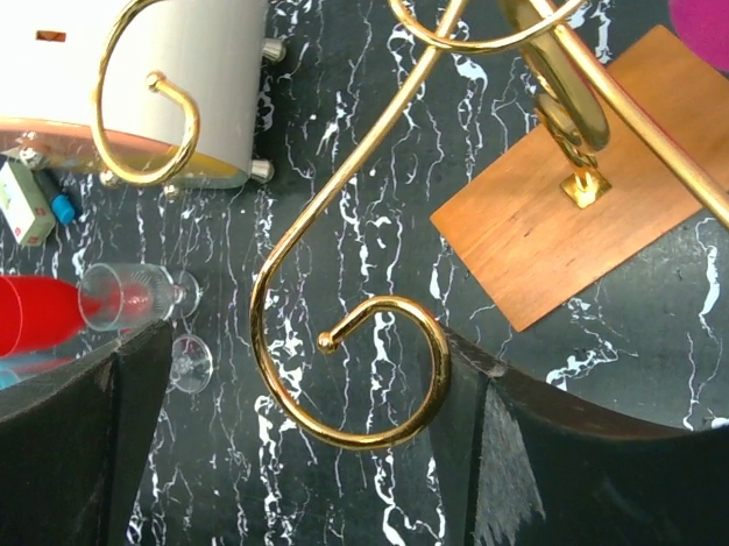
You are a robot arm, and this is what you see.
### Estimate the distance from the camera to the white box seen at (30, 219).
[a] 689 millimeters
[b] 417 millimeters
a

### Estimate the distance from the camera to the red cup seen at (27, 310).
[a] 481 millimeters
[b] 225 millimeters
a

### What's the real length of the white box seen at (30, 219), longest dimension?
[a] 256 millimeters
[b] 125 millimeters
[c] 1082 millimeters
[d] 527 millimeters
b

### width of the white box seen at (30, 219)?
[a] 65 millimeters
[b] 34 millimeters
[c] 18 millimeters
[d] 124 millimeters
a

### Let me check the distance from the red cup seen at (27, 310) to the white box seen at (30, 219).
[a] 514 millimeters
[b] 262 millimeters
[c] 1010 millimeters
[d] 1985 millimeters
b

